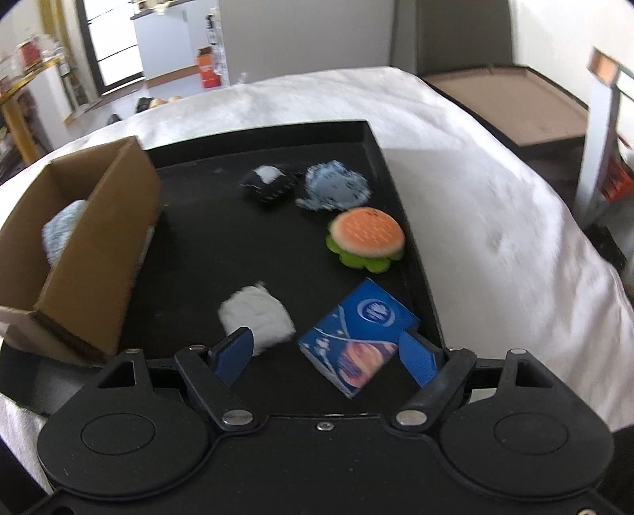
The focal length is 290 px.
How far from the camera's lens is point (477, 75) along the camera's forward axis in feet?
1.743

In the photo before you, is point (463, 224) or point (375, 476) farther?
point (463, 224)

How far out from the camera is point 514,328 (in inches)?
7.40

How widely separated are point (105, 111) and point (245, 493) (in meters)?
2.716

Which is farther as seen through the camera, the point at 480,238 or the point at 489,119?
the point at 489,119

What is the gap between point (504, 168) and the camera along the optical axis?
0.310m

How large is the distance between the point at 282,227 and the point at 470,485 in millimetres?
238

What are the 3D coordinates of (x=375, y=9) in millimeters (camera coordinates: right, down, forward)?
(246, -1239, 1041)

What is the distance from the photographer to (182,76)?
6.092 ft

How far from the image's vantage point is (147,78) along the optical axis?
1766 mm

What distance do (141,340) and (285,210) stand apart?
0.169 m

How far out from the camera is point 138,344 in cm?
18.6

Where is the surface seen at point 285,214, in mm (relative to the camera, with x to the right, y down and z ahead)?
(-37, -42, 264)

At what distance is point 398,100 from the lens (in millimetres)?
424

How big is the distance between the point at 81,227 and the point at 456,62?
2.669 ft

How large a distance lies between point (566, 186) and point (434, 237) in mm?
393

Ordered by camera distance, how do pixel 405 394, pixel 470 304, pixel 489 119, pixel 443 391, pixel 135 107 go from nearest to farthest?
pixel 443 391 → pixel 405 394 → pixel 470 304 → pixel 489 119 → pixel 135 107

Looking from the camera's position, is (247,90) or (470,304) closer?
(470,304)

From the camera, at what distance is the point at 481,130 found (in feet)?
1.149

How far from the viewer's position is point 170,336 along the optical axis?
19.2 cm

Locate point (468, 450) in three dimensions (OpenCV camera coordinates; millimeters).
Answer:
(27, 36, 43)

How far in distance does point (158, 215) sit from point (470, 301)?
0.303 m

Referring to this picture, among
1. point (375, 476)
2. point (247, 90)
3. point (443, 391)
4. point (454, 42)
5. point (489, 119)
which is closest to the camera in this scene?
point (375, 476)
